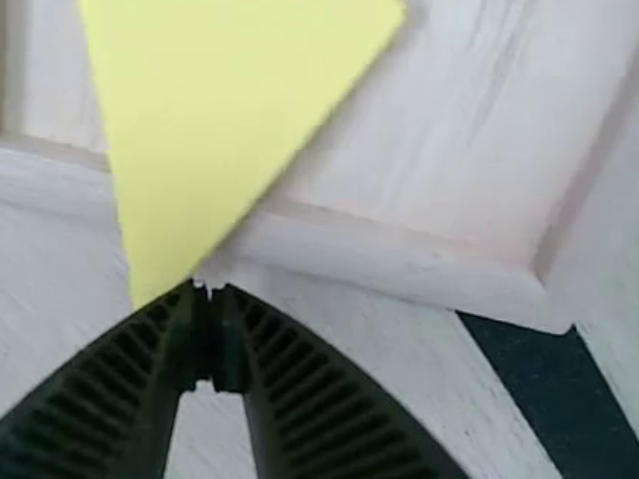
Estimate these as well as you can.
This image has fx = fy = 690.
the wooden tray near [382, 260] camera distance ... 13.6 cm
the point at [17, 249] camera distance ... 13.1 cm
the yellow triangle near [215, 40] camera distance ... 11.2 cm
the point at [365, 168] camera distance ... 12.6 cm
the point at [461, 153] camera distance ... 12.6 cm
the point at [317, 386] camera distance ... 10.2 cm
